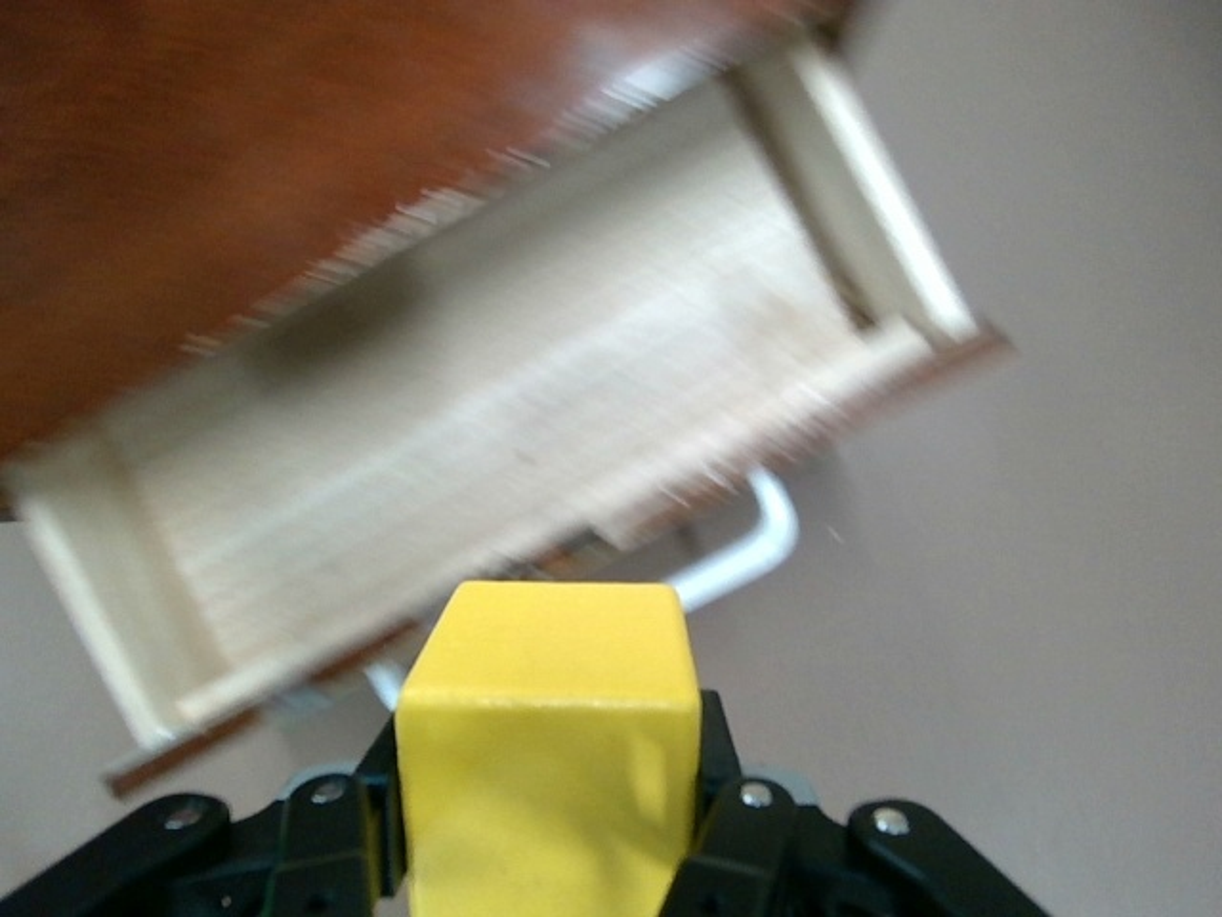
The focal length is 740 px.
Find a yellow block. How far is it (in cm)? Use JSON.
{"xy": [548, 711], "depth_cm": 11.8}
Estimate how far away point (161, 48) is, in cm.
22.1
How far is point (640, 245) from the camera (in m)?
0.30
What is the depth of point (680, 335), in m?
0.30
